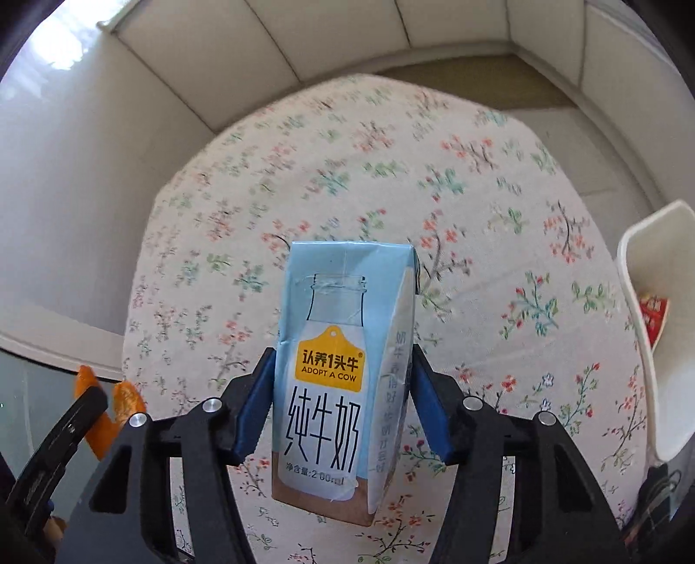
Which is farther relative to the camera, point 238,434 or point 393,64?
point 393,64

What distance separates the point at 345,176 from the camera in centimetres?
24.9

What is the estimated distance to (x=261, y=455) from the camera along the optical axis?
18.8 centimetres

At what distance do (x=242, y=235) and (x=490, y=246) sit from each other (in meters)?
0.24

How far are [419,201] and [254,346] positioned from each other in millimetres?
191

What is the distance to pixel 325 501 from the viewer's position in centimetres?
8.4

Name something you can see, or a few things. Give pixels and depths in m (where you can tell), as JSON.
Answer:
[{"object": "milk carton", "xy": [335, 369], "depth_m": 0.093}, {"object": "red wrapper", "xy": [652, 317]}, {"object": "white bin", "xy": [660, 278]}]

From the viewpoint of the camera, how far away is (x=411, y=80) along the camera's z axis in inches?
25.94

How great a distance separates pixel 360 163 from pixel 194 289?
232mm

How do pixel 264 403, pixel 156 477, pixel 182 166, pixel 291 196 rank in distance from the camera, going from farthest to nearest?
pixel 182 166, pixel 291 196, pixel 264 403, pixel 156 477

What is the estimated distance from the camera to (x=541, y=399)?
13.1 cm

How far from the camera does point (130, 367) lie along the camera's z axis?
0.29m

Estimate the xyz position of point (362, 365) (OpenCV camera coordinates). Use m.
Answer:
(0.007, 0.027, 0.091)

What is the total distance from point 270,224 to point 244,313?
95 millimetres

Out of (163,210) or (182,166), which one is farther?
(182,166)

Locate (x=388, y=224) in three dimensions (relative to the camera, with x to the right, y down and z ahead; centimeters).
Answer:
(3.8, -5.1, 21.5)

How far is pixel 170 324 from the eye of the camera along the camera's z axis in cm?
28.1

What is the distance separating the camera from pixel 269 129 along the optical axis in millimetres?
321
